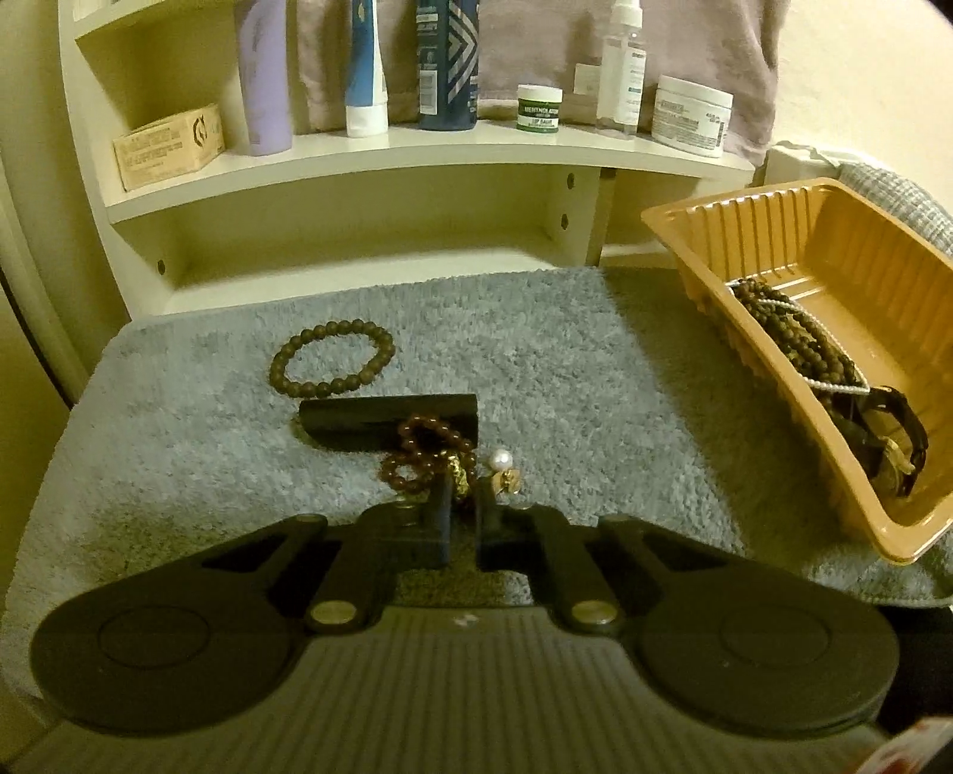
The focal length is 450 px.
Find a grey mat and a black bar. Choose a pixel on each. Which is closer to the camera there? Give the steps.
Grey mat: at (596, 370), depth ~ 23.0 cm
Black bar: at (388, 417), depth ~ 17.6 cm
Compare the depths: 17.6 < 23.0
Closer to the camera: black bar
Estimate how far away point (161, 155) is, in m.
0.205
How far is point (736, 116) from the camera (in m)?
0.307
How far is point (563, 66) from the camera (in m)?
0.269
